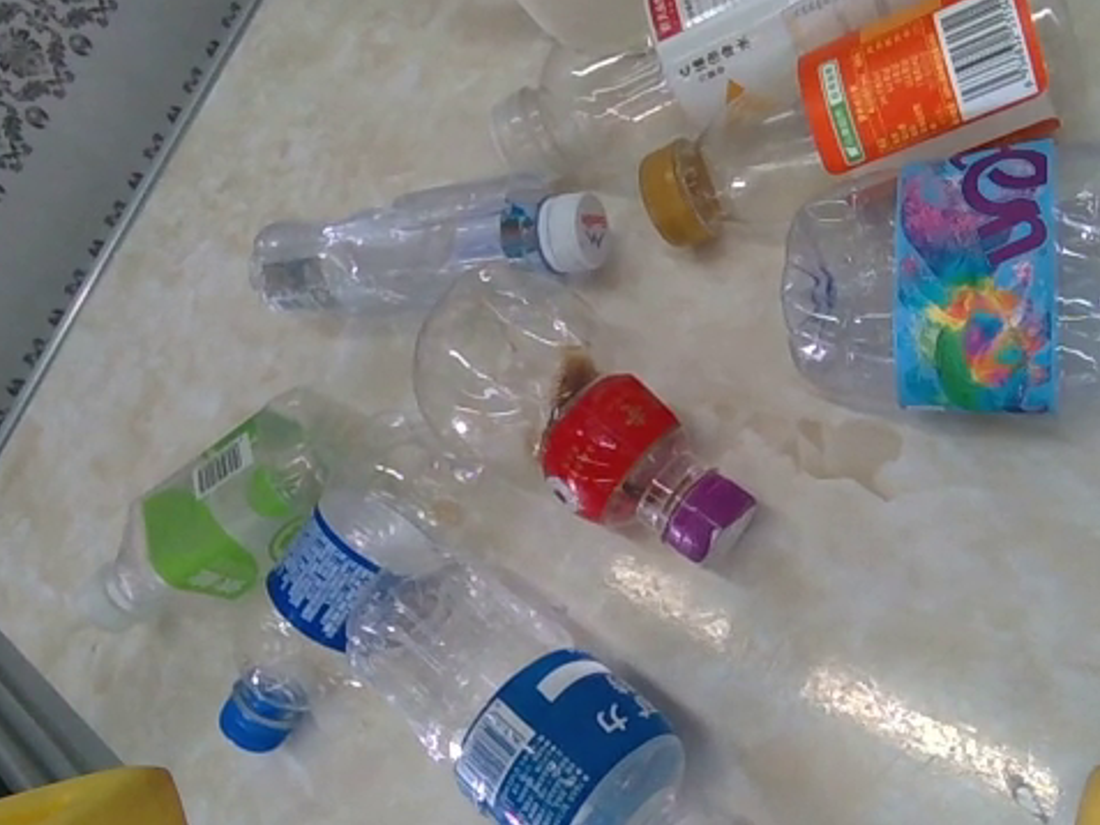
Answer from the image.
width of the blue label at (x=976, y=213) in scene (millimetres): 45
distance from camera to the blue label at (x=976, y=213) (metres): 0.285
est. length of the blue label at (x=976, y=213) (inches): 3.3
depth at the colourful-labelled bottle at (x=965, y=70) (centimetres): 29.4
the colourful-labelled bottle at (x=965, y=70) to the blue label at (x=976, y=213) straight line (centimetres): 5.0
